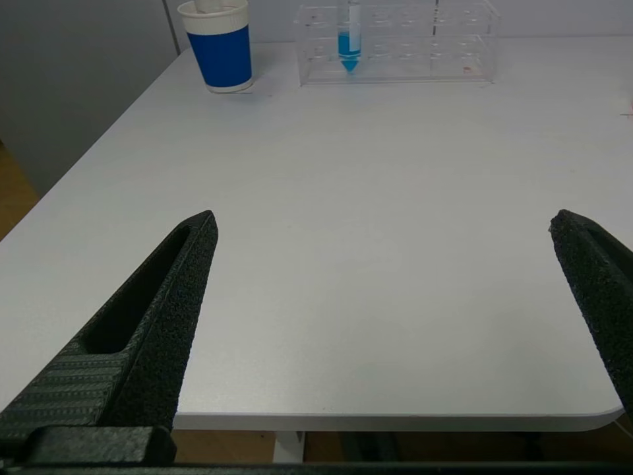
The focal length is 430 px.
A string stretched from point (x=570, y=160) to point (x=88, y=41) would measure 75.7 cm.
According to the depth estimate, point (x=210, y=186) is 37.7 cm from the camera.
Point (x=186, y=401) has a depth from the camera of 22.8 cm.
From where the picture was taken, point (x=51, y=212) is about 37.1 cm away.
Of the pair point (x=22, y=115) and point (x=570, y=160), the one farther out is point (x=22, y=115).
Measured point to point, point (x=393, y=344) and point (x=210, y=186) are 22.0 cm apart.
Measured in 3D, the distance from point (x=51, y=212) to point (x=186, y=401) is 23.4 cm.
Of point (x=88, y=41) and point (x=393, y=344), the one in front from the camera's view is point (x=393, y=344).
